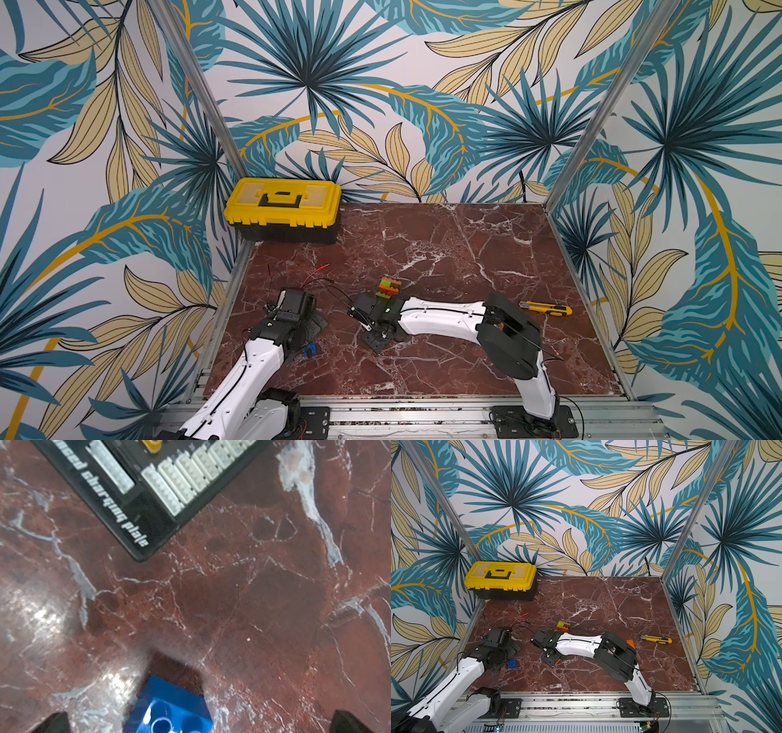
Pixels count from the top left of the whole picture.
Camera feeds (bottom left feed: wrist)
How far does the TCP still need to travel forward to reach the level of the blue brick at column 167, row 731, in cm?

About 1.1 centimeters.

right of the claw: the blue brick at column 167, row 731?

No.

